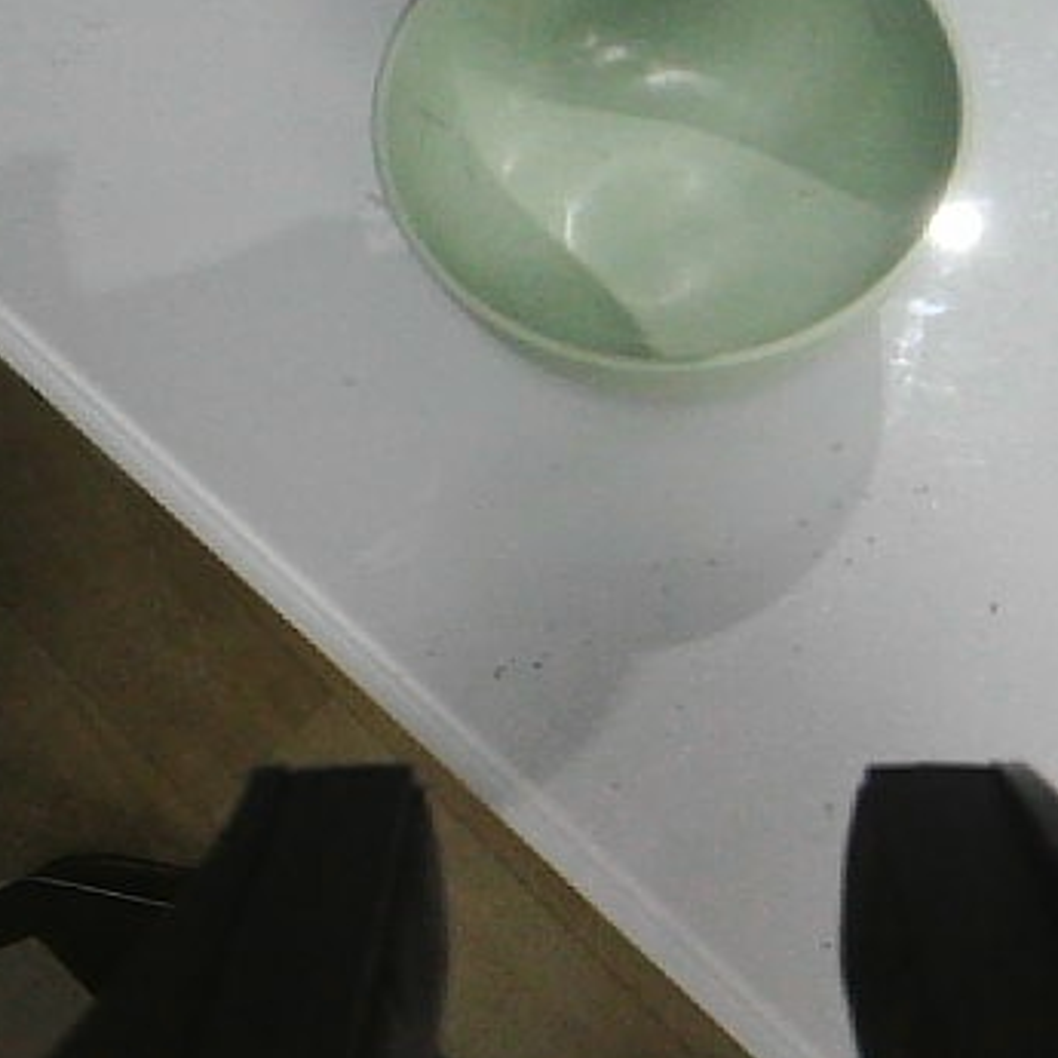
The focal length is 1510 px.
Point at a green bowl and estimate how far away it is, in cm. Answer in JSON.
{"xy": [667, 124], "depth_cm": 38.5}
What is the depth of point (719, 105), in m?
0.385
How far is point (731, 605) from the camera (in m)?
0.356
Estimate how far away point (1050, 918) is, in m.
0.092
